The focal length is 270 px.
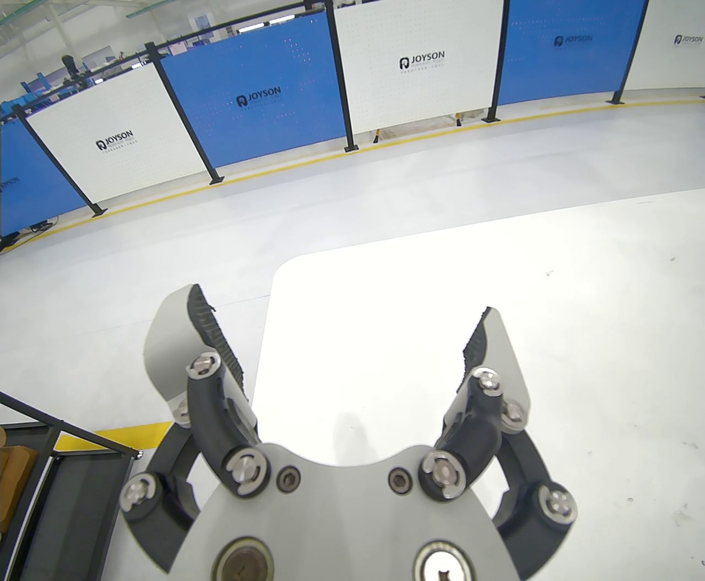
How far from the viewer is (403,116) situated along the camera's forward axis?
2523mm

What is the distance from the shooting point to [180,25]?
2.235 m

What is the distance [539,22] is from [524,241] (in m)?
3.232

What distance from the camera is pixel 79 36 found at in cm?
219.4

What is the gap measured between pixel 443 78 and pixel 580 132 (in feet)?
4.246

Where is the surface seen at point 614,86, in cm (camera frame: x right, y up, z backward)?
(283.7, 220.4, -239.2)

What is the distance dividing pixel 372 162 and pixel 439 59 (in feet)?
3.522

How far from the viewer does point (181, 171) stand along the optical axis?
101.84 inches

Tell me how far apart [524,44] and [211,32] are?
9.063ft

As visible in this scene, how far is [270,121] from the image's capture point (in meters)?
2.378

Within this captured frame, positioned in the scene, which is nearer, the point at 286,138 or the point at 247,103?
the point at 247,103

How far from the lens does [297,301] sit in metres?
0.376

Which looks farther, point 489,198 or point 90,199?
point 90,199

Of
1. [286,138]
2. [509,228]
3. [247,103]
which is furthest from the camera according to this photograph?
[286,138]

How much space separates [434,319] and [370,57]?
2.759 m

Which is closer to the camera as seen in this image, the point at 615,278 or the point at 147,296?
the point at 615,278

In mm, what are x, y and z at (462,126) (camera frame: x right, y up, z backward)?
(1213, 1737, -2596)

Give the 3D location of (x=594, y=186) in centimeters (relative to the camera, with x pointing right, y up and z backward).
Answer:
(161.0, 71.1, -157.4)

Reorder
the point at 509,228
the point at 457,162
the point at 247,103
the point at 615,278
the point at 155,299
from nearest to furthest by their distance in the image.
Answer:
the point at 615,278 → the point at 509,228 → the point at 155,299 → the point at 457,162 → the point at 247,103

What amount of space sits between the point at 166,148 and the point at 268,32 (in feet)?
4.487

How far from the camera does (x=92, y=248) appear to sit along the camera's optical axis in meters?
2.234

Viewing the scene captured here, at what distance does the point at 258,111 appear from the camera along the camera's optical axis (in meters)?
2.308

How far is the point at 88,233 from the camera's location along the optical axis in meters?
2.476
